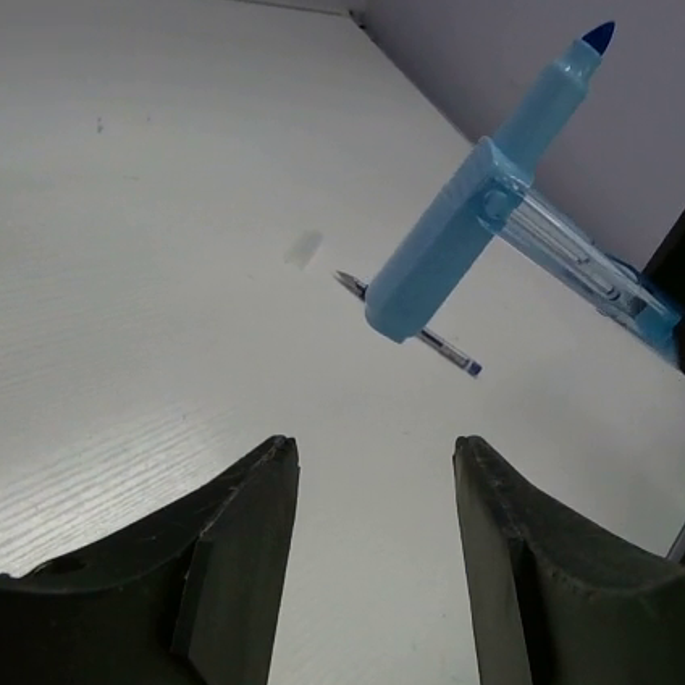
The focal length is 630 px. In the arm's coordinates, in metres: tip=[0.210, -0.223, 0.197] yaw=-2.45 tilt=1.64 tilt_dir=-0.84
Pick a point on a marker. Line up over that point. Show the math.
Marker: pixel (483, 215)
Spot straight below the gripper: (173, 681)
Error right in the image: about -0.002 m
Error up in the image: about 0.025 m
Image right, in the arm's axes = (cos(yaw), sin(yaw)) = (cos(-2.45), sin(-2.45)) = (-0.770, -0.638)
Image up, in the arm's axes = (-sin(yaw), cos(yaw)) = (0.638, -0.770)
Move = error right * image right + error up * image up = -0.002 * (-0.770, -0.638) + 0.025 * (0.638, -0.770) = (0.017, -0.018) m
Goal = tip + move = (0.210, -0.223) + (0.017, -0.018) = (0.227, -0.241) m
Length of the move = sqrt(0.017^2 + (-0.018)^2) = 0.025 m
Lined up already (within 0.02 m)? 0.025 >= 0.02, so no
